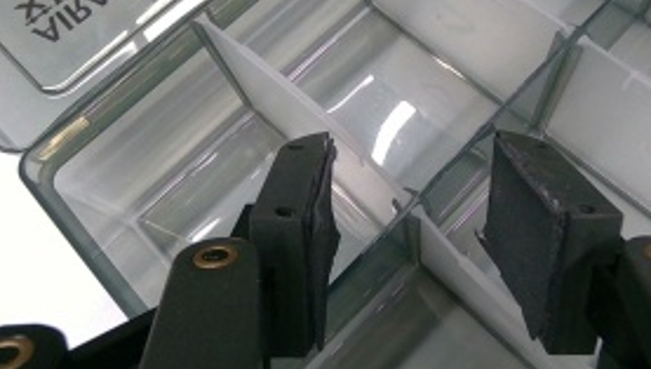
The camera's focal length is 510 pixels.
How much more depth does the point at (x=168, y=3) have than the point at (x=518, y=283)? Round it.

10 centimeters

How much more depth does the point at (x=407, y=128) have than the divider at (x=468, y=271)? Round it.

5 centimeters

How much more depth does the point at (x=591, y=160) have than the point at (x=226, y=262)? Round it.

6 centimeters

